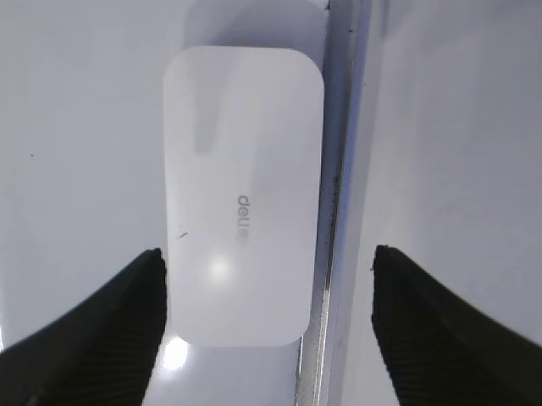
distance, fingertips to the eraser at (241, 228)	0.064 meters
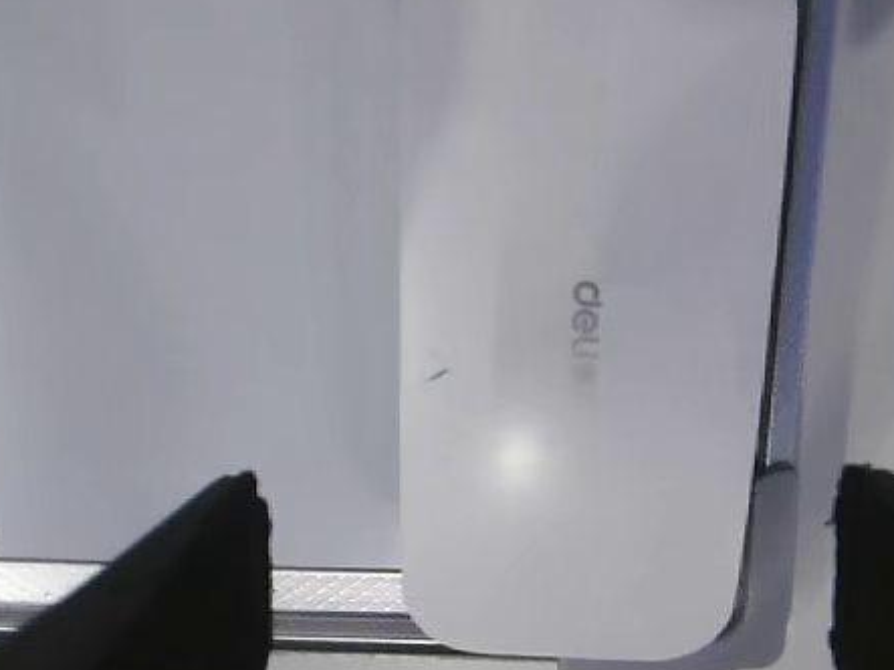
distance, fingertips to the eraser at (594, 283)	0.050 meters
